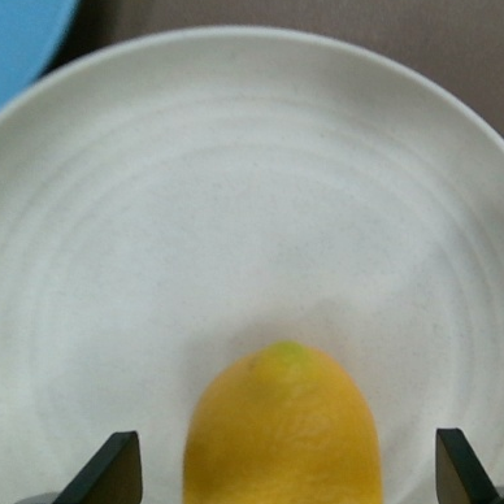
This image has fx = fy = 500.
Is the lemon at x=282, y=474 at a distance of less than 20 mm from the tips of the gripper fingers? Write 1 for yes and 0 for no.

0

